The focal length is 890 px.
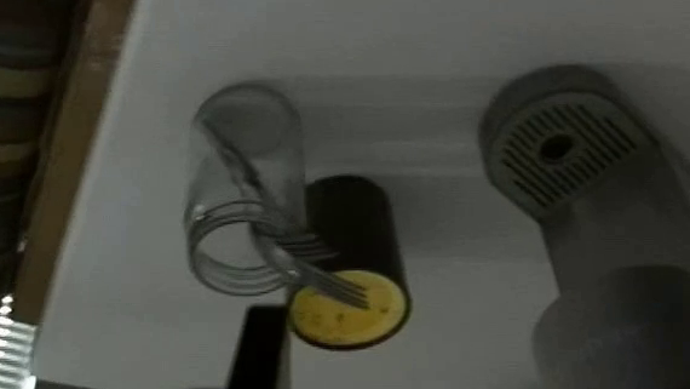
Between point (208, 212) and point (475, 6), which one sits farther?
point (475, 6)

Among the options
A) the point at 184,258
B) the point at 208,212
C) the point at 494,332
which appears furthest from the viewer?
the point at 494,332

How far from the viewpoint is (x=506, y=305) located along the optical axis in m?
0.77

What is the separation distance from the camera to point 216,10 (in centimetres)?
58.0

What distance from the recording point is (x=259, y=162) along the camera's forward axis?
58.7 centimetres

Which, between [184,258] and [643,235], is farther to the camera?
[184,258]

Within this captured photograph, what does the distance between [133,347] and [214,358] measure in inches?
2.80

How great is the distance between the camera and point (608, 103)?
0.61 metres

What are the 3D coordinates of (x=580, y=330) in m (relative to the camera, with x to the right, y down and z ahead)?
(0.127, 0.073, 0.470)

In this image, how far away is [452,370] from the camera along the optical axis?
0.83 meters

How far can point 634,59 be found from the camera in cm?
62.3

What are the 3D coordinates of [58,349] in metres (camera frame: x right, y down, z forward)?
(-0.248, 0.135, 0.773)

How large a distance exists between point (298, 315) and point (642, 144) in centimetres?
27.4

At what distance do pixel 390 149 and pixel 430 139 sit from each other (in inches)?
1.19

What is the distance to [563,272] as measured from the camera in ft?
2.03

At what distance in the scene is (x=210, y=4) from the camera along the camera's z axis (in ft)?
1.90

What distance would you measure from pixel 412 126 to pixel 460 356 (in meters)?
0.27

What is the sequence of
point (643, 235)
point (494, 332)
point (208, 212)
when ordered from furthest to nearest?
point (494, 332), point (643, 235), point (208, 212)

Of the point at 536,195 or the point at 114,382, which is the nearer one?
the point at 536,195

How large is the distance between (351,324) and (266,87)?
6.86 inches

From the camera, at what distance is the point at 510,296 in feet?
2.52

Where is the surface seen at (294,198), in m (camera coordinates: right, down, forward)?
(-0.031, 0.003, 0.557)

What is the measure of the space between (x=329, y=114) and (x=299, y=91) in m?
0.03
